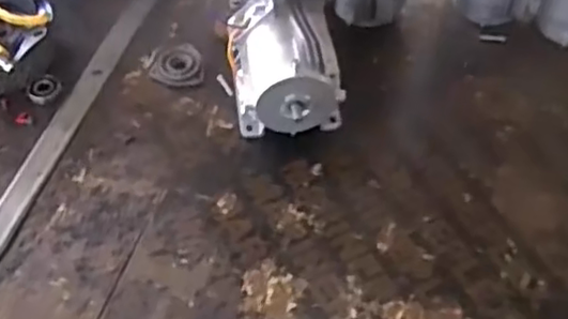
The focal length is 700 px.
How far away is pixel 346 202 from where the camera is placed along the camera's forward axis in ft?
2.553

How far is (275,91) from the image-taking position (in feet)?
2.508

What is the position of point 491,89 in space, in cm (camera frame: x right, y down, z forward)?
(26.5, -8.9, 89.9)

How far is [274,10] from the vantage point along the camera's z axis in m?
0.793

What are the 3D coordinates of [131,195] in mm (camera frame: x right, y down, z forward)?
(-171, 40, 782)

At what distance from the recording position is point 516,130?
85.4 cm

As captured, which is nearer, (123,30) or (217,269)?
(217,269)

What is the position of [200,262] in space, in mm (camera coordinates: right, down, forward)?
(-88, 109, 729)

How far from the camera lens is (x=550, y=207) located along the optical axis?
781mm

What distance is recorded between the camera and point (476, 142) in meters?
0.836

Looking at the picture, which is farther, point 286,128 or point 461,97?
point 461,97

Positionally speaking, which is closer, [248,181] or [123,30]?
[248,181]

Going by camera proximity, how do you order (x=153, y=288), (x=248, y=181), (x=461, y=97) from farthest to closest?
(x=461, y=97), (x=248, y=181), (x=153, y=288)

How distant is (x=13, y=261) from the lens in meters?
0.728

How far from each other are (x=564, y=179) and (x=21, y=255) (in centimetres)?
61.0

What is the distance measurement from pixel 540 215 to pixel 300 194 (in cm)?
26.9

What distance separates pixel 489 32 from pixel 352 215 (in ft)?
1.131

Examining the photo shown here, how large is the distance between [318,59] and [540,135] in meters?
0.298

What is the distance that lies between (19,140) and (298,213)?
34.0cm

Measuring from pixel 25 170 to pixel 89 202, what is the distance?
8.9 centimetres

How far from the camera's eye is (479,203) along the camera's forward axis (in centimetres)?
77.8

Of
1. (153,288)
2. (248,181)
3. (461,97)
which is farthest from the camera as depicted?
(461,97)

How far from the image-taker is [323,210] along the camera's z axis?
77.2 centimetres
